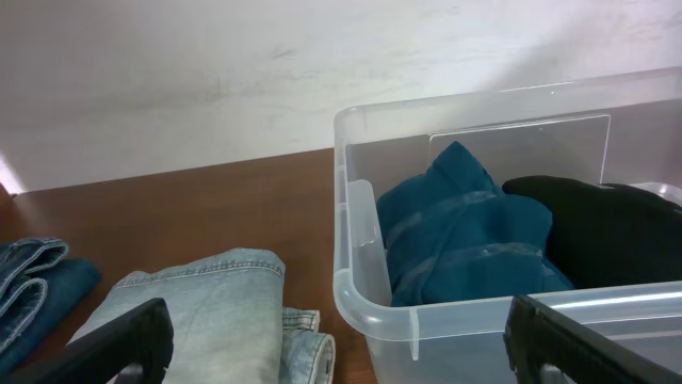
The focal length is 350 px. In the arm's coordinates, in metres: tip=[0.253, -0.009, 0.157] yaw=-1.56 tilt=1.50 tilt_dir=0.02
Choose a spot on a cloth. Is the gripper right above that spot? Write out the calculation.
Cloth: pixel (245, 341)
Spot straight below the gripper: below the image
Gap right in the image ≈ -0.083 m
Gap up in the image ≈ 0.093 m
Image right, in the arm's axes = (cos(yaw), sin(yaw)) = (cos(-1.56), sin(-1.56)) = (0.011, -1.000)
Image up, in the arm's axes = (-sin(yaw), cos(yaw)) = (1.000, 0.011)
Move = gap right × image right + gap up × image up = -0.083 × (0.011, -1.000) + 0.093 × (1.000, 0.011) = (0.092, 0.084) m
Target = tip + move = (0.253, -0.009) + (0.092, 0.084) = (0.345, 0.075) m
Length of the move = √(0.092² + 0.084²) = 0.125 m
Lined up (within 0.02 m)? 0.125 ≥ 0.02, so no
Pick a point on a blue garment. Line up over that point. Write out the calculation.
Blue garment: pixel (465, 233)
Spot straight below the gripper: below the image
Gap right in the image ≈ 0.086 m
Gap up in the image ≈ 0.154 m
Image right, in the arm's axes = (cos(yaw), sin(yaw)) = (cos(-1.56), sin(-1.56)) = (0.011, -1.000)
Image up, in the arm's axes = (-sin(yaw), cos(yaw)) = (1.000, 0.011)
Move = gap right × image right + gap up × image up = 0.086 × (0.011, -1.000) + 0.154 × (1.000, 0.011) = (0.155, -0.084) m
Target = tip + move = (0.253, -0.009) + (0.155, -0.084) = (0.408, -0.093) m
Length of the move = √(0.155² + (-0.084)²) = 0.176 m
Already lined up (within 0.02 m)? 0.176 ≥ 0.02, so no
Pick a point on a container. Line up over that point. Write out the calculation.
Container: pixel (590, 131)
Spot straight below the gripper: below the image
Gap right in the image ≈ 0.261 m
Gap up in the image ≈ 0.292 m
Image right, in the arm's axes = (cos(yaw), sin(yaw)) = (cos(-1.56), sin(-1.56)) = (0.011, -1.000)
Image up, in the arm's axes = (-sin(yaw), cos(yaw)) = (1.000, 0.011)
Move = gap right × image right + gap up × image up = 0.261 × (0.011, -1.000) + 0.292 × (1.000, 0.011) = (0.295, -0.258) m
Target = tip + move = (0.253, -0.009) + (0.295, -0.258) = (0.548, -0.267) m
Length of the move = √(0.295² + (-0.258)²) = 0.392 m
Already lined up (within 0.02 m)? 0.392 ≥ 0.02, so no
